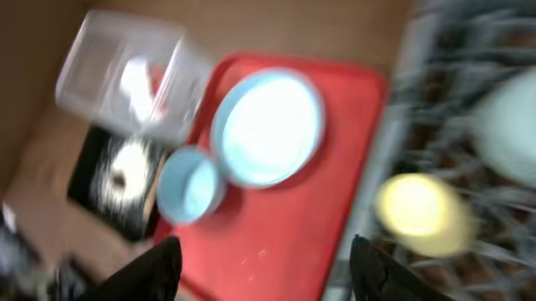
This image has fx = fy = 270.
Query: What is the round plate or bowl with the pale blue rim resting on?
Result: A red tray
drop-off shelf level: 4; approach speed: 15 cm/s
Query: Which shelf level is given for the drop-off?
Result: Level 4
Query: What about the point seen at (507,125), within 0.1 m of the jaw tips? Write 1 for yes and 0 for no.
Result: 0
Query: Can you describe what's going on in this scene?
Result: A red tray on a brown surface holds a pale round dish and a small blue cup or bowl. To its left are a clear plastic container and a black container with something whitish inside, and to its right is a dark grey rack with a yellow item and a pale round item. Dark gripper fingertips reach in from the bottom edge.
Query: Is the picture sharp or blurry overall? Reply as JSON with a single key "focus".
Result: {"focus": "blurry"}
